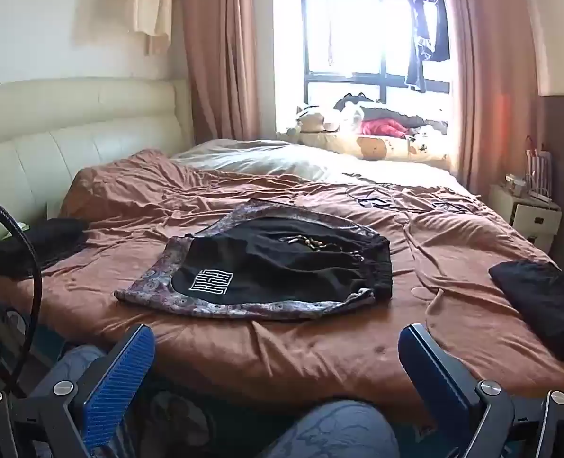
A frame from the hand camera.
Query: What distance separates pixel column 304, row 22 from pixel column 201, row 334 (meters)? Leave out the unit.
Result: 2.55
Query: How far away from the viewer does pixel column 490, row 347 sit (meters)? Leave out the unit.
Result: 0.32
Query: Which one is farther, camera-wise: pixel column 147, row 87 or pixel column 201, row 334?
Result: pixel column 147, row 87
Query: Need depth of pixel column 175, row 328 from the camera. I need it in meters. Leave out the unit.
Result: 0.38
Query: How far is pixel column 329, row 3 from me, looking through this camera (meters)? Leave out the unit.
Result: 1.99
